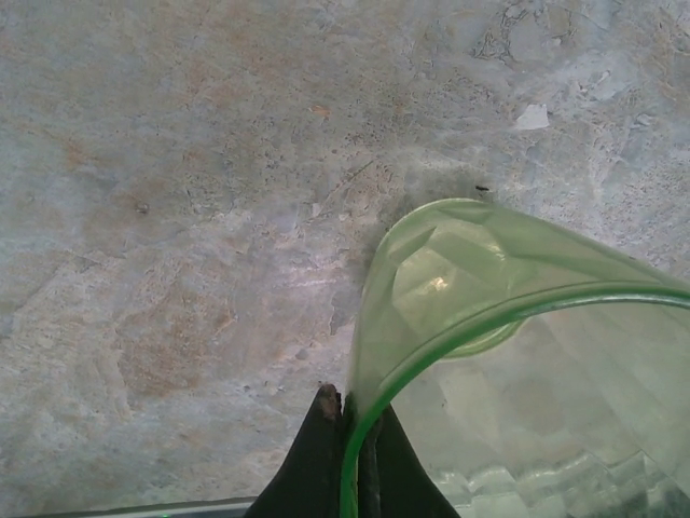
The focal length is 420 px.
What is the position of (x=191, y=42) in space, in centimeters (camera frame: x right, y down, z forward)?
(-4.5, -6.4, 12.4)

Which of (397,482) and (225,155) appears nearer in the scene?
(397,482)

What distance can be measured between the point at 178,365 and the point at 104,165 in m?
0.080

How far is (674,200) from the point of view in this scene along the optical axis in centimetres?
15.3

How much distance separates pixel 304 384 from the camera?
0.175m

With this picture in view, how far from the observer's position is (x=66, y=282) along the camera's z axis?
151mm

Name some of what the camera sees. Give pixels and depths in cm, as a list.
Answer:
- translucent green plastic tumbler (507, 357): 17.3 cm

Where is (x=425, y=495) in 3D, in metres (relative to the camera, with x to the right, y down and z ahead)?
(0.011, 0.030, 0.054)

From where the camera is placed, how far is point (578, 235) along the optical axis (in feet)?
0.497

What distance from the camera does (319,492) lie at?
0.056m

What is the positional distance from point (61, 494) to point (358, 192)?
0.193 metres

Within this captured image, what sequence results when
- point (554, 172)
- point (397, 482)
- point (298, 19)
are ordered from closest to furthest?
point (397, 482), point (298, 19), point (554, 172)

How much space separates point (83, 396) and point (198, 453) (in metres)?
0.054

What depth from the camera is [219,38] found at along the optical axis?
0.124 metres

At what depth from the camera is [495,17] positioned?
0.126 meters

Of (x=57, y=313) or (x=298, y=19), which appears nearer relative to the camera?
(x=298, y=19)

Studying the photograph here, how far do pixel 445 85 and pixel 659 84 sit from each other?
0.071 meters

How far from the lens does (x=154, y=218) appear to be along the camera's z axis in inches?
5.65
